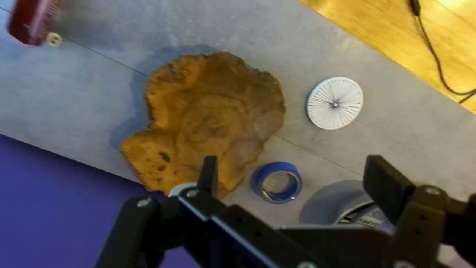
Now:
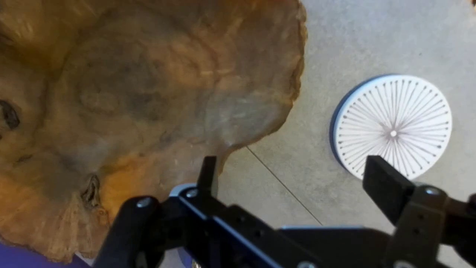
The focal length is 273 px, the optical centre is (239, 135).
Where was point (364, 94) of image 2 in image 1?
[315, 93]
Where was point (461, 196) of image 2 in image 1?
[379, 119]
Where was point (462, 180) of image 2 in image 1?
[377, 112]
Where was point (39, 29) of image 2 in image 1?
[168, 120]
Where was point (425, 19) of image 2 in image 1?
[333, 50]
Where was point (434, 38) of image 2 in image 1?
[341, 56]
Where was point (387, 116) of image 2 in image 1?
[330, 98]
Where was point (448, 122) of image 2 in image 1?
[360, 91]
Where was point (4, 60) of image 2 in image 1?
[157, 136]
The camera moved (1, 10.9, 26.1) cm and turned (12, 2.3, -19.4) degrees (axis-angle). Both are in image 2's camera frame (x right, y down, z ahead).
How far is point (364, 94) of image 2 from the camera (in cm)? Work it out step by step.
Same point in image 1: (315, 93)
Lens distortion: small
With the camera's turn undone = (315, 93) rotated by (-12, -2.3, 19.4) degrees = (303, 175)
Parallax in y = 175 - 94 = 81 px
Pixels from centre = 175 - 135 = 40 px
Depth = (focal length × move down - pixels from centre × move ahead) / parallax = (273 × 10.9 - 40 × 26.1) / 81 = (2975.7 - 1044) / 81 = 1931.7 / 81 = 23.8 cm
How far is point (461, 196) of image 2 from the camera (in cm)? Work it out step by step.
Same point in image 1: (379, 119)
Lens distortion: small
With the camera's turn undone = (379, 119) rotated by (-12, -2.3, 19.4) degrees = (357, 222)
Parallax in x = 357 - 461 = -104 px
Pixels from centre = 357 - 239 = 118 px
Depth = (focal length × move right - pixels from centre × move ahead) / parallax = (273 × 1 - 118 × 26.1) / (-104) = (273 - 3079.8) / (-104) = -2806.8 / (-104) = 27.0 cm
